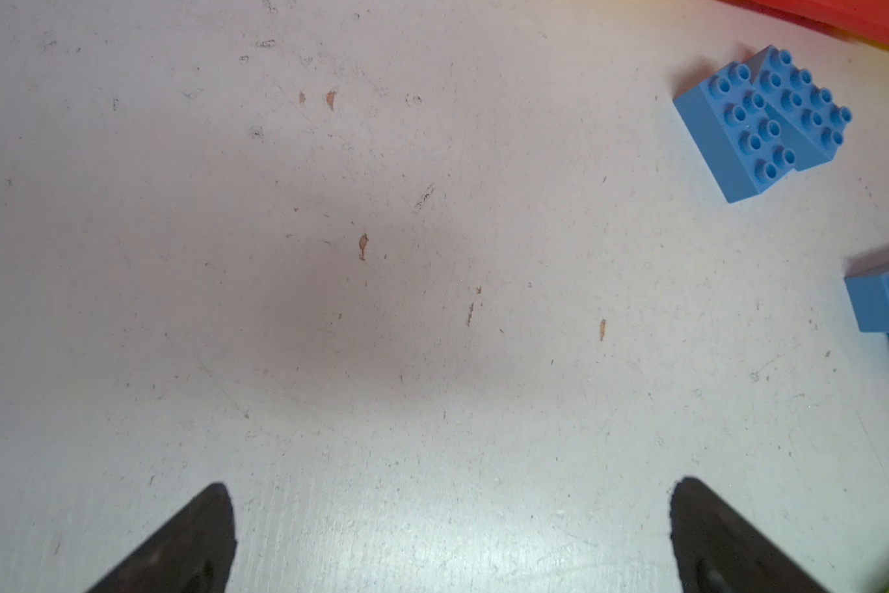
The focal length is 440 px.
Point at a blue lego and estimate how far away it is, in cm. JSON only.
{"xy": [812, 118], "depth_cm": 23.8}
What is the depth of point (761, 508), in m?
0.226
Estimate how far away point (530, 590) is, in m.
0.191
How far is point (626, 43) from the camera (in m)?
0.242
